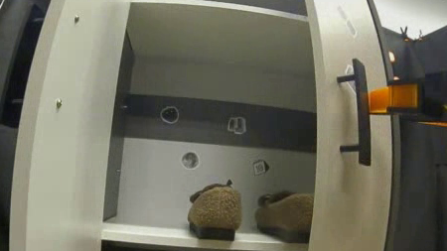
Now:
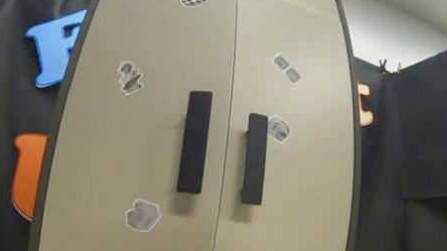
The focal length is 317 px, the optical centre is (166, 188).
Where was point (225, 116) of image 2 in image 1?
moved
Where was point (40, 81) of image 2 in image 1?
hidden
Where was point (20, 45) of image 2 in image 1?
hidden
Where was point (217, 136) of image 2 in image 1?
moved
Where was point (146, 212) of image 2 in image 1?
moved
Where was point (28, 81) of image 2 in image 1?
hidden
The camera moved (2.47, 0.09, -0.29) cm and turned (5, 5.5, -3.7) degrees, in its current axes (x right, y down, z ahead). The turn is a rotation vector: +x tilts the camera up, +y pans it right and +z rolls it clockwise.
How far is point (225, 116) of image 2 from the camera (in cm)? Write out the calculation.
Same point in image 1: it moved, so can't triangulate
Depth by eye ≈ 38.7 cm
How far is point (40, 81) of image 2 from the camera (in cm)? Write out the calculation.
Same point in image 1: hidden, so can't triangulate
Depth by eye ≈ 92.5 cm
